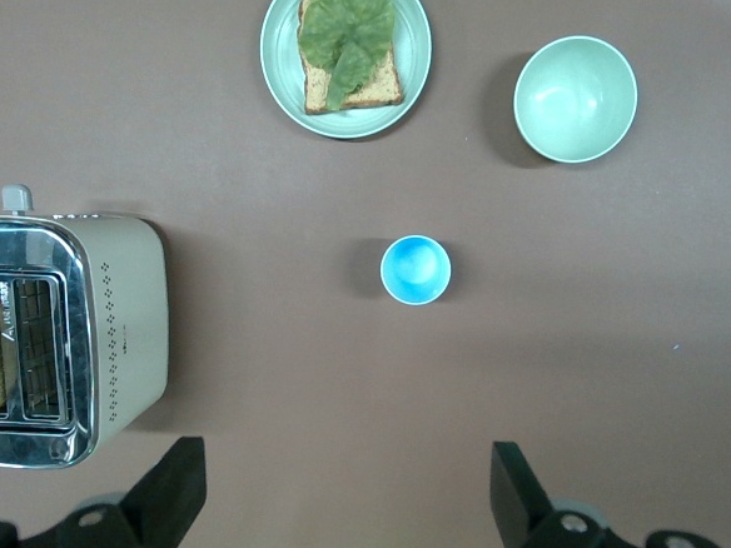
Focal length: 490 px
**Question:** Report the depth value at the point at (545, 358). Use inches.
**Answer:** 25 inches.

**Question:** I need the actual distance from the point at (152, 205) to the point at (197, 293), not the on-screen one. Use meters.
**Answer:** 0.12 meters.

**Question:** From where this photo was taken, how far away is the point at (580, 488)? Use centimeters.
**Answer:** 64 centimeters.

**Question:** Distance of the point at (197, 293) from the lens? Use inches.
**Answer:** 25 inches.

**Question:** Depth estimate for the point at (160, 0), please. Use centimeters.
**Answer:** 59 centimeters.

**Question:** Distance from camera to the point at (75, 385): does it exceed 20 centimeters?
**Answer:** Yes.

